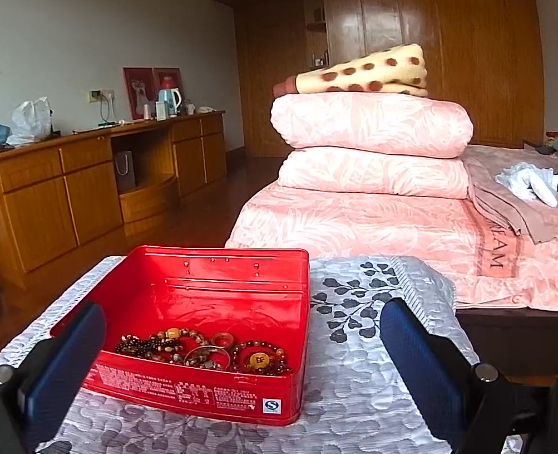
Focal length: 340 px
Guess how far the spot at (x=58, y=414) is from the lens. Answer in m. Tell me briefly. -> From the viewpoint of this photo, the spot at (x=58, y=414) is 0.07 meters away.
How far from the camera would you say the spot at (x=514, y=114) is in m? Tell me briefly. -> Along the camera's viewing axis, the spot at (x=514, y=114) is 2.70 meters out.
how far away is the spot at (x=302, y=366) from the camera in this shot
Answer in m. Tell me briefly. -> The depth of the spot at (x=302, y=366) is 0.26 meters.
